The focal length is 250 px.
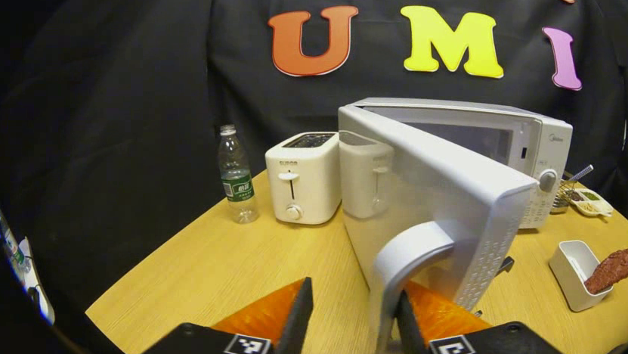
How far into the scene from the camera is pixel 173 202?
74.9 centimetres

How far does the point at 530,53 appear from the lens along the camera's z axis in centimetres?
46.2

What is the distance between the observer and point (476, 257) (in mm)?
87

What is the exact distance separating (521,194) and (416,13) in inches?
32.15

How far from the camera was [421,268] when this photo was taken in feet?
0.336

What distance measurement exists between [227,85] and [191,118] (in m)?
0.183

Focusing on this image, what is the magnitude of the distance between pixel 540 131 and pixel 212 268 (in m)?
0.590

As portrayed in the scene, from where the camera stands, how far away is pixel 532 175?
0.278m

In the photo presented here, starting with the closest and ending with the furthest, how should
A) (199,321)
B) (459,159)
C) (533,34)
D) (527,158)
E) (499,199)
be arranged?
(499,199) → (459,159) → (199,321) → (527,158) → (533,34)

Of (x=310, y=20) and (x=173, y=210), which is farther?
(x=173, y=210)

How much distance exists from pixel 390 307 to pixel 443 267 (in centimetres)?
3.9

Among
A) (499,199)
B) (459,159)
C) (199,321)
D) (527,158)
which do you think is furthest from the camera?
(527,158)

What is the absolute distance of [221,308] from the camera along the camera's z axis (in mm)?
270

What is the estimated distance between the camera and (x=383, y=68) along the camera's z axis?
661mm

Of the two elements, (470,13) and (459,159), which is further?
(470,13)

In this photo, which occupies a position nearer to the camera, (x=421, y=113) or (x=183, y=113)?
(x=421, y=113)

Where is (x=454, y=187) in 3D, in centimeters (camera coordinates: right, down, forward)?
(6.5, 0.5, 9.9)

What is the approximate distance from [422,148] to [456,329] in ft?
0.372

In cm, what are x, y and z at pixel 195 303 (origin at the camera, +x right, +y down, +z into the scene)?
(-18.3, 20.2, 27.5)

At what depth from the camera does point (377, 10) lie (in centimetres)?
59.2

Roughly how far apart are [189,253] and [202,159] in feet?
1.682

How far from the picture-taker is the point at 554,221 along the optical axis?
0.324 meters

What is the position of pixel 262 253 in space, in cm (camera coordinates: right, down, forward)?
(-9.2, 14.5, 39.0)
